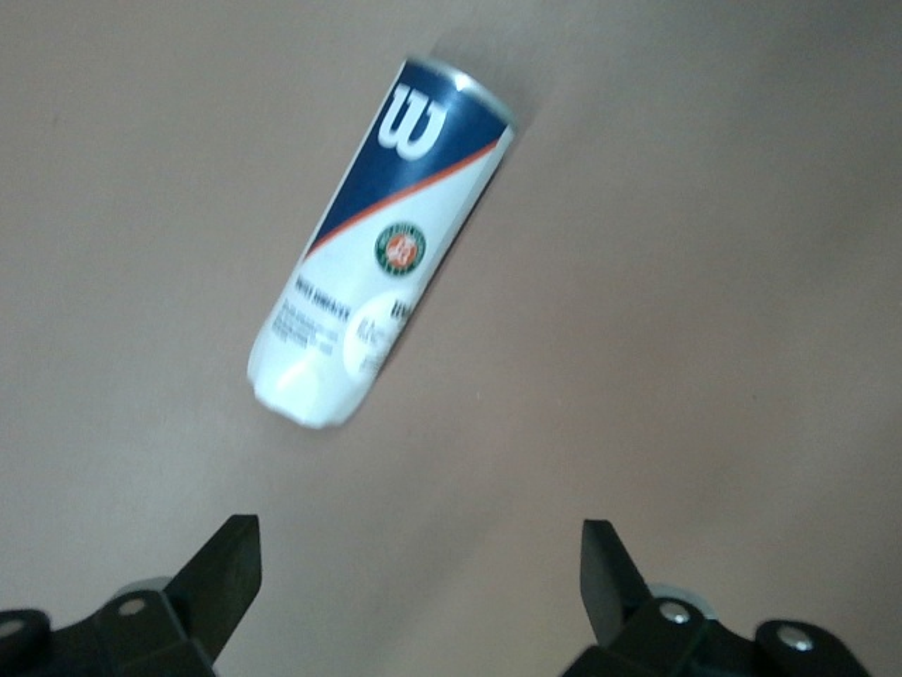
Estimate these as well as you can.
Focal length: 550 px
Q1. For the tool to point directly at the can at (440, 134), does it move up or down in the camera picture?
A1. Should be up.

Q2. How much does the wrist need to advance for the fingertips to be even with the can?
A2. 13.4 centimeters in the pointing direction.

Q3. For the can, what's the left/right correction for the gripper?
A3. About 0.2 centimeters to the right, I think.

